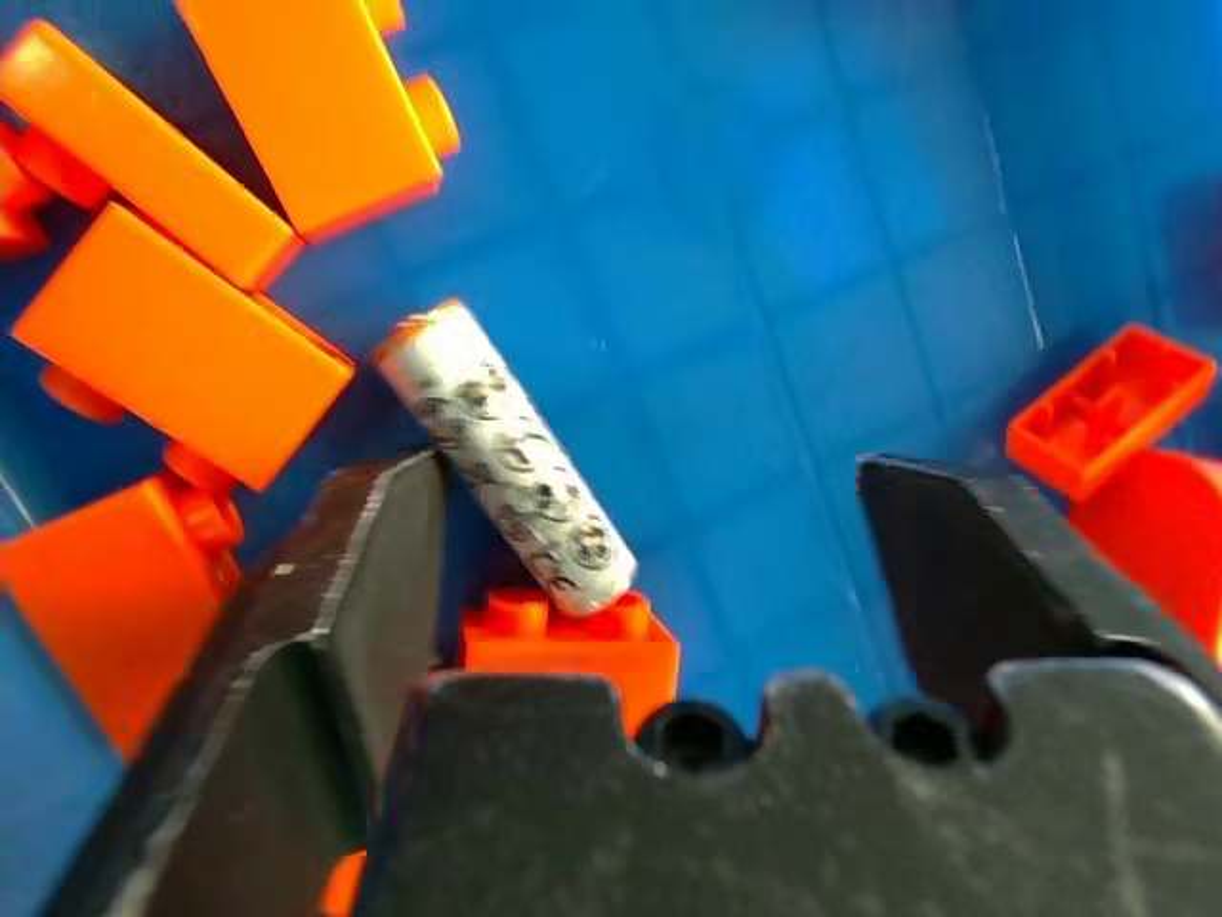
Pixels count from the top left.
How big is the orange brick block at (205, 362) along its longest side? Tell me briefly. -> About 0.032m.
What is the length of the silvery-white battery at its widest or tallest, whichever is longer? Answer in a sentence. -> That's around 0.048m.
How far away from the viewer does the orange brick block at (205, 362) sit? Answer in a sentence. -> The depth is 0.086m.
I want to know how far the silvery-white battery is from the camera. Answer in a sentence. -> It's roughly 0.098m from the lens.
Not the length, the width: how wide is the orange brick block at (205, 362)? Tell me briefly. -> Around 0.018m, I'd say.
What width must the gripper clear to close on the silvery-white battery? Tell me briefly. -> Something like 0.013m.
